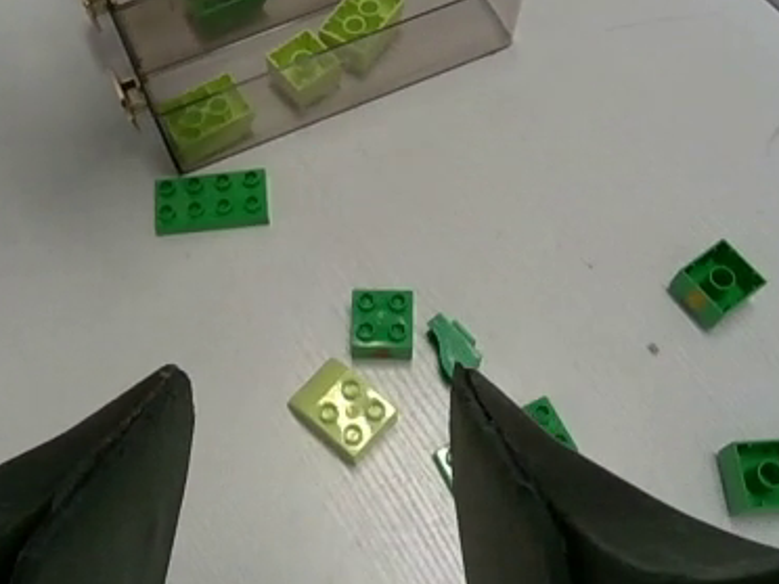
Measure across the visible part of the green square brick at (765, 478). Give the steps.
Real size ≈ 3.3 cm
Edges: (758, 442), (772, 512)
Apparent size = √((772 - 758)² + (512 - 442)²) = 71 px
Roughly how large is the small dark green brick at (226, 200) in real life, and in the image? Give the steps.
Real size ≈ 6.2 cm
Edges: (155, 208), (266, 197)
Apparent size = √((266 - 155)² + (208 - 197)²) = 112 px
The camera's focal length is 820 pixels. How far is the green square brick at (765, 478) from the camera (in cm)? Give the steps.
Depth = focal length × real size / apparent size = 820 × 3.3 / 71 = 38.1 cm
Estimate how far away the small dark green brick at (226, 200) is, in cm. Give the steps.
Depth = focal length × real size / apparent size = 820 × 6.2 / 112 = 45.4 cm
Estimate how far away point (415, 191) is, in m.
0.47
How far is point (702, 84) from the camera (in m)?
0.49
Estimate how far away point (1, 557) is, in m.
0.07
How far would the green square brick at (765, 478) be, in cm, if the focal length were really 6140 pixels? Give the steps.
Depth = focal length × real size / apparent size = 6140 × 3.3 / 71 = 285.4 cm
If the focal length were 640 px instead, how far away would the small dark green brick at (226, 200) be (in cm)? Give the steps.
Depth = focal length × real size / apparent size = 640 × 6.2 / 112 = 35.4 cm
